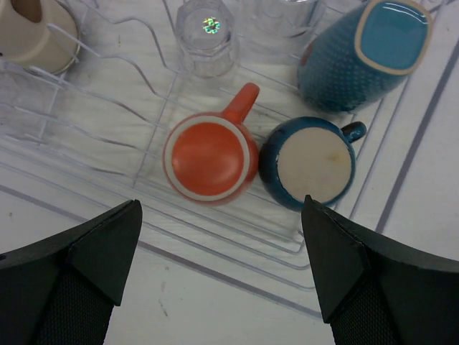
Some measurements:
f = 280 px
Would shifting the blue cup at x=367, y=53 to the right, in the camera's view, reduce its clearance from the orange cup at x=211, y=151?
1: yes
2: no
2

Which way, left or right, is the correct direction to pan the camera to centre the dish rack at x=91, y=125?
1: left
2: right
1

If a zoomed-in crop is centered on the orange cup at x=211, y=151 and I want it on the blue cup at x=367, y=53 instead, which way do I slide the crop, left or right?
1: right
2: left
1

